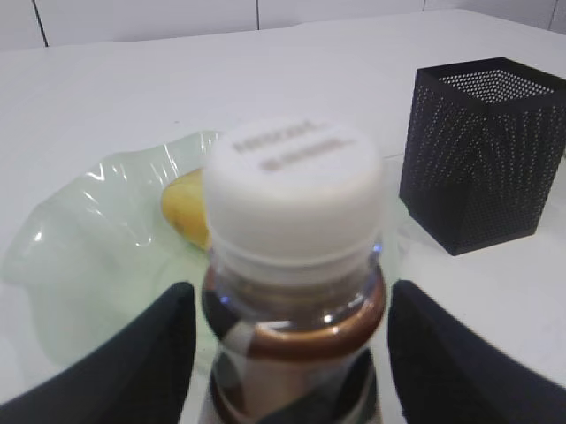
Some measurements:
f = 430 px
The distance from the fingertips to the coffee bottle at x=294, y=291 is 2.1 inches.
